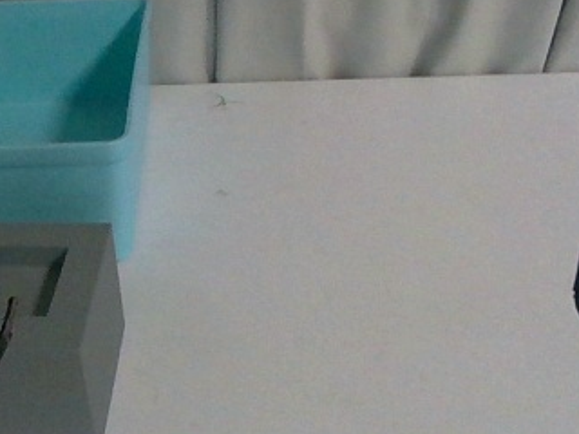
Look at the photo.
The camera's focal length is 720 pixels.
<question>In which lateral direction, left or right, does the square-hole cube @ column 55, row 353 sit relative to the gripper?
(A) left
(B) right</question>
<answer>A</answer>
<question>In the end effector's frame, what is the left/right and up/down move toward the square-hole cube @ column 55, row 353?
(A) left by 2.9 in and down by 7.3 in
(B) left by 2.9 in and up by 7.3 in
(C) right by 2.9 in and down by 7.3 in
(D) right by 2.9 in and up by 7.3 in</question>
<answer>A</answer>
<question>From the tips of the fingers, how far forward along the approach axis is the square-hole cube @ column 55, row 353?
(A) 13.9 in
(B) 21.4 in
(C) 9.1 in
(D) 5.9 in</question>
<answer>D</answer>
